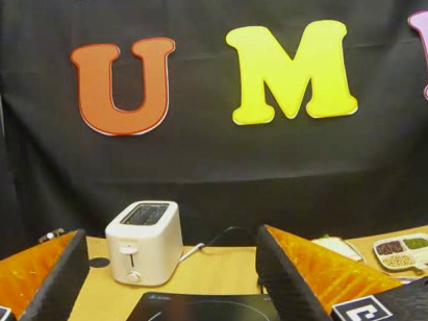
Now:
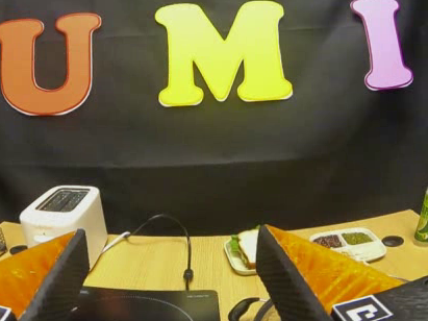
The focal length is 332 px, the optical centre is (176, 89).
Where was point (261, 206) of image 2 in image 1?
[330, 216]
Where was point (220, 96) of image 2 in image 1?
[290, 113]
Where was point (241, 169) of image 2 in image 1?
[311, 182]
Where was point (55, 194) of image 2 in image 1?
[136, 209]
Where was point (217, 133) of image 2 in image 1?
[287, 148]
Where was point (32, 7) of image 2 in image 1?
[107, 33]
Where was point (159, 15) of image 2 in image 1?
[230, 37]
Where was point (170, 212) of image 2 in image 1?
[243, 223]
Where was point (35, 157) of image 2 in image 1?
[115, 175]
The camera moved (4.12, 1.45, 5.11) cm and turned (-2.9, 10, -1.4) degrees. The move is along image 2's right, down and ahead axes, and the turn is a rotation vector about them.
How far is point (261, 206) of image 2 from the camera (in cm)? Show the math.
Match in image 1: (330, 216)
Lens distortion: too large to triangulate
Depth by eye ≈ 81.0 cm
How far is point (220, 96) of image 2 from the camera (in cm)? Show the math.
Match in image 1: (290, 113)
Lens distortion: too large to triangulate
Depth by eye ≈ 83.8 cm
